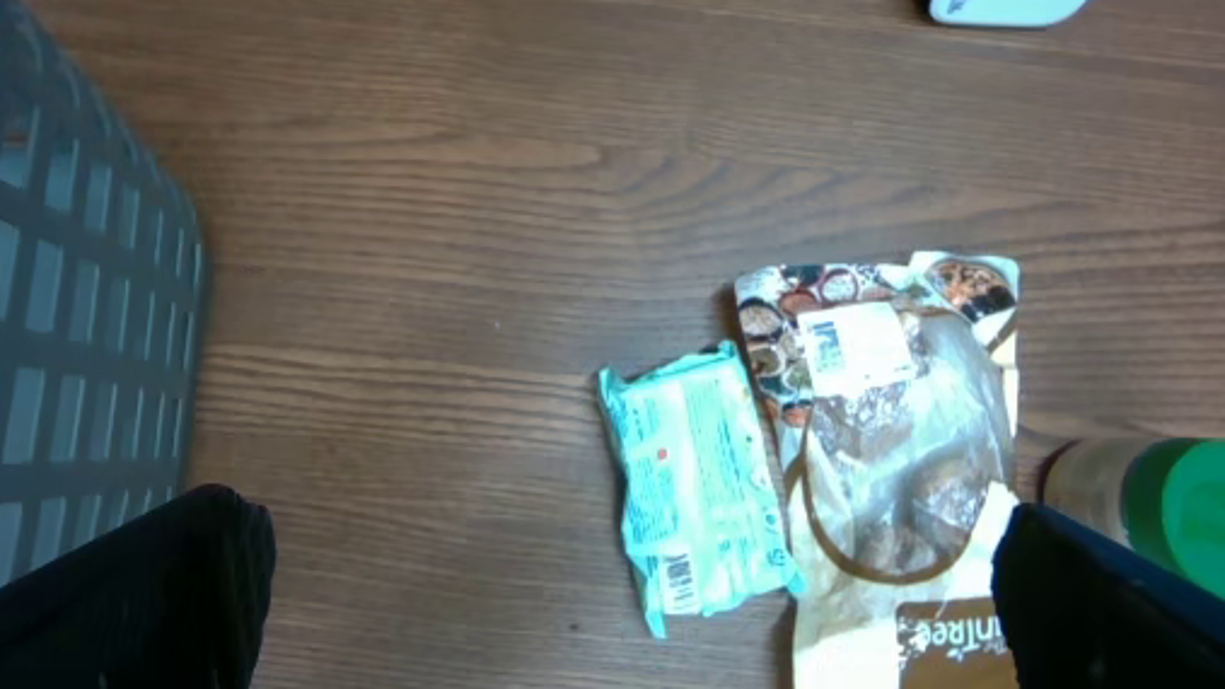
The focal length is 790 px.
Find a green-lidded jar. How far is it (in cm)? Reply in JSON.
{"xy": [1197, 499], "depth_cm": 31.9}
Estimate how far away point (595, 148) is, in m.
0.425
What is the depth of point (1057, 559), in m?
0.084
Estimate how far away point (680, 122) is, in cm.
43.3
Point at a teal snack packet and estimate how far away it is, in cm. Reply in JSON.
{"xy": [704, 540], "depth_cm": 36.0}
